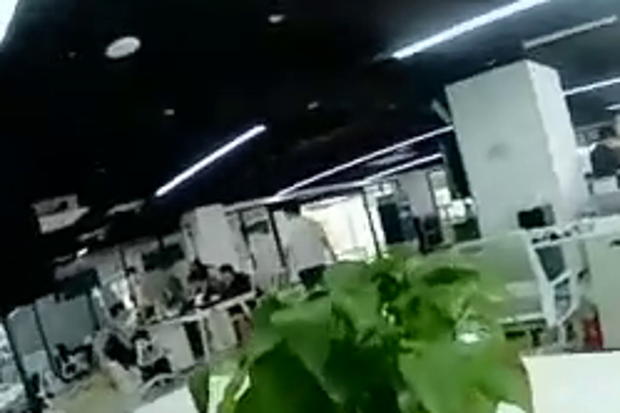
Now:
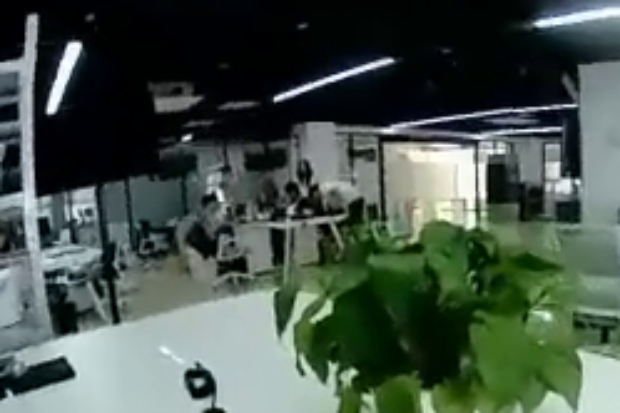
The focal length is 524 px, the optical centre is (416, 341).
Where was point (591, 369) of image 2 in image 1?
[535, 369]
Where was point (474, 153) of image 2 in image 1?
[362, 199]
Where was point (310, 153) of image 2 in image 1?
[204, 239]
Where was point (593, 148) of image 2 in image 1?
[477, 164]
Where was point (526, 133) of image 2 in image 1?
[408, 167]
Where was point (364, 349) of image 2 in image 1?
[294, 412]
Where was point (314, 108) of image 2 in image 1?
[199, 193]
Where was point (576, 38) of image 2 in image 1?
[436, 61]
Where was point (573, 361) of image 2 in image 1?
[516, 367]
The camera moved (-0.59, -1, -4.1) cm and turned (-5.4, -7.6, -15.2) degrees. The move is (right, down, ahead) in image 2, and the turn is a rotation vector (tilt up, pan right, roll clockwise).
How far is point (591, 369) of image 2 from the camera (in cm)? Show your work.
In image 1: (535, 369)
Lens distortion: too large to triangulate
Estimated depth ≈ 99.9 cm
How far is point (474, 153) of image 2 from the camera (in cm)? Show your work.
In image 1: (362, 199)
Lens distortion: too large to triangulate
Estimated depth ≈ 579.3 cm
